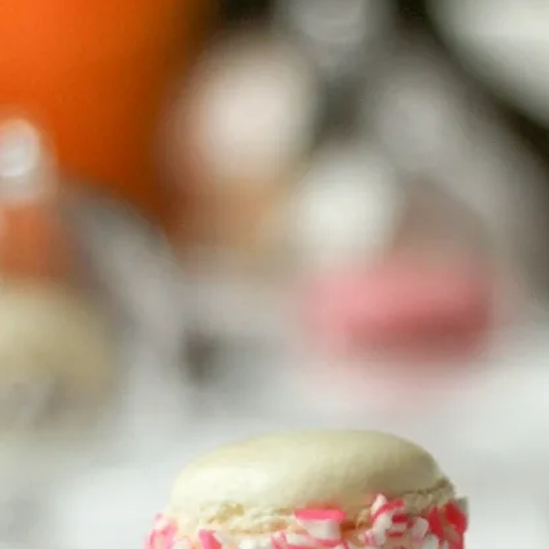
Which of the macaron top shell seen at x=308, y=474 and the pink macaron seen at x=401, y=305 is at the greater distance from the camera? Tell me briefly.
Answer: The pink macaron.
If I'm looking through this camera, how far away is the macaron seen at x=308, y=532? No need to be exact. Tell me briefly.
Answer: Somewhere near 20 in.
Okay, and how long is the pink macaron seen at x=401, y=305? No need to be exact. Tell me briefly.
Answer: Approximately 2 in.
